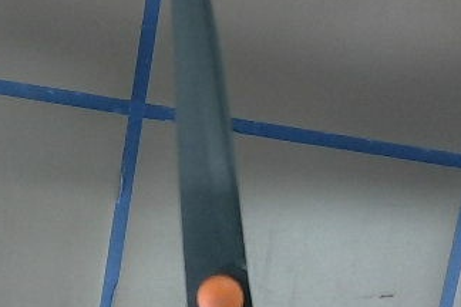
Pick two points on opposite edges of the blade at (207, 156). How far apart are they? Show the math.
True size ≈ 1.3 cm
Edges: (179, 160), (233, 153)
Apparent size = √((233 − 179)² + (160 − 153)²) = 54 px
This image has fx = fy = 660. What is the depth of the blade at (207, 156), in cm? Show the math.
Depth = focal length × true size ÷ apparent size = 660 × 1.3 ÷ 54 = 15.9 cm
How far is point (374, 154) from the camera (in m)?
0.454
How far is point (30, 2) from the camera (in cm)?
42.9
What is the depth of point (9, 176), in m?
0.444
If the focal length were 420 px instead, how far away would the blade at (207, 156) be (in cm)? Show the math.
Depth = focal length × true size ÷ apparent size = 420 × 1.3 ÷ 54 = 10.1 cm
